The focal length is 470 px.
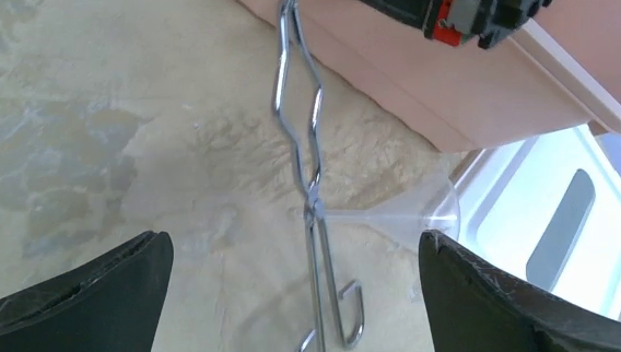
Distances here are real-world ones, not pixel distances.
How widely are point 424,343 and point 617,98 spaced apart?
208mm

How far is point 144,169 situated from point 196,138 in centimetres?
3.7

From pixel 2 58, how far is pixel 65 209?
0.084 meters

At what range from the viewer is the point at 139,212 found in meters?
0.254

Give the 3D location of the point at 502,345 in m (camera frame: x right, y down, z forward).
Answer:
(0.034, 0.030, 0.083)

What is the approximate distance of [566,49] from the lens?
0.355 meters

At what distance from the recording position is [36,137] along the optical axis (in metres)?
0.237

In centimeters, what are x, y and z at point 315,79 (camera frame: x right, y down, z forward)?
(0.4, -6.8, 32.8)

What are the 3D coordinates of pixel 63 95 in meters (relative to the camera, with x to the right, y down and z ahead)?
(-0.131, -0.043, 0.249)

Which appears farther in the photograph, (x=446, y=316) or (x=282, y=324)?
(x=282, y=324)

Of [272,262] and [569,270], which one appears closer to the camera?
[272,262]

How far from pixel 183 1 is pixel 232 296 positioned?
18.8cm

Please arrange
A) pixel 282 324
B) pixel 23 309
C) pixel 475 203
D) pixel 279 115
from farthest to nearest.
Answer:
pixel 475 203
pixel 279 115
pixel 282 324
pixel 23 309

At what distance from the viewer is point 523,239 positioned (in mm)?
396

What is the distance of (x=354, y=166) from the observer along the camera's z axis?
0.339 m

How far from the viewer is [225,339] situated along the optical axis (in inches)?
10.27

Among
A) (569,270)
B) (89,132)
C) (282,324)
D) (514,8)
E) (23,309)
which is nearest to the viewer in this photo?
(23,309)

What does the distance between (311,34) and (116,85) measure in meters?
0.126

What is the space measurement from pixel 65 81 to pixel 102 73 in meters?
0.020

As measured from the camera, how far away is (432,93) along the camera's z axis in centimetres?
31.3

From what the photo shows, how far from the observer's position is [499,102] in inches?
11.52

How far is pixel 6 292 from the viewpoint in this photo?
21.5cm

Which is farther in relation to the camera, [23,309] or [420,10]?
[420,10]
